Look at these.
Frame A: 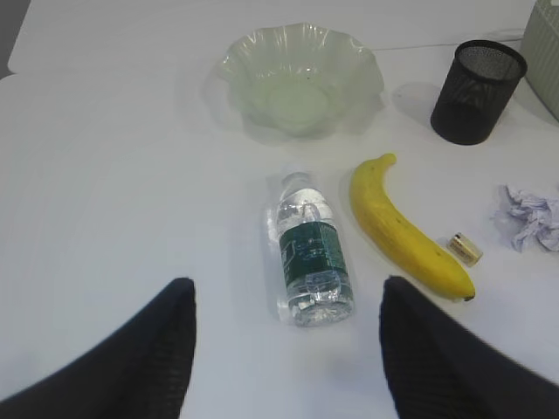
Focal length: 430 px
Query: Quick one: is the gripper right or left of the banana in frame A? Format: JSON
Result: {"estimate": "left"}
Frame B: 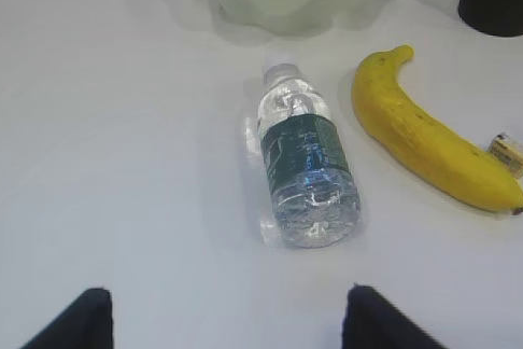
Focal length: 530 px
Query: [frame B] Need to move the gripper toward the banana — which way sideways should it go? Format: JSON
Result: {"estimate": "right"}
